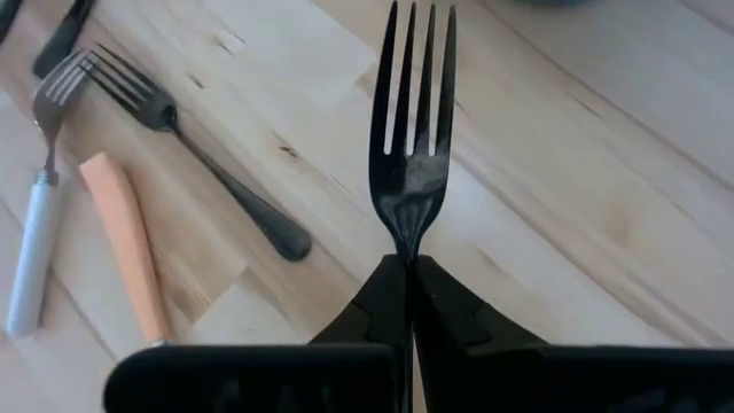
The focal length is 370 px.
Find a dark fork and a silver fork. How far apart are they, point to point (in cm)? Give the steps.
Dark fork: pixel (141, 96), depth ≈ 22.7 cm
Silver fork: pixel (60, 90), depth ≈ 24.2 cm
Offset in the image plane ≈ 6.4 cm
Depth offset = 24.2 - 22.7 = 1.5 cm
Total distance = √(offset in the image plane² + depth offset²) = √(6.4² + 1.5²) = 6.6 cm
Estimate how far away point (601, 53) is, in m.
0.183
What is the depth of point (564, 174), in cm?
17.5
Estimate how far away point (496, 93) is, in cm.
18.9
